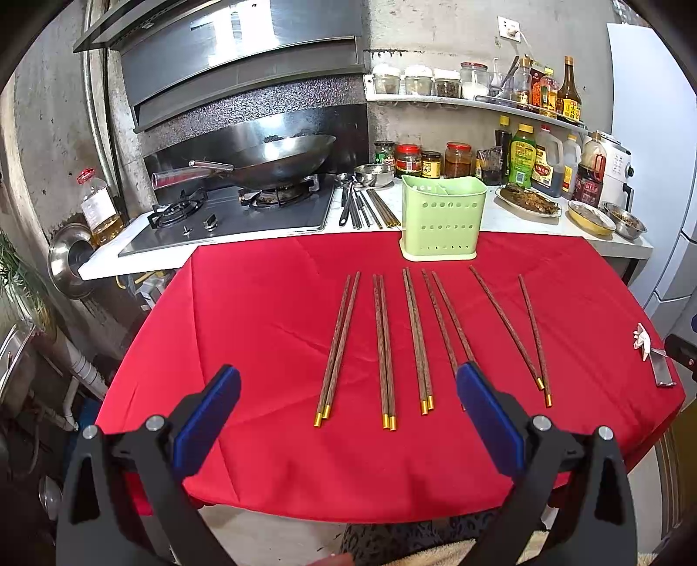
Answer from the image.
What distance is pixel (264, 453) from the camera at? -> 236 mm.
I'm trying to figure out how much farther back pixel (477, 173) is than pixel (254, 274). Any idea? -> 331 mm.
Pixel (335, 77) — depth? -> 652 mm.
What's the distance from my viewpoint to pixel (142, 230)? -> 742 mm.
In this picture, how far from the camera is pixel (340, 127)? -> 768 mm.
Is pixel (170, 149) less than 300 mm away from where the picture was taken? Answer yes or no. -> No.
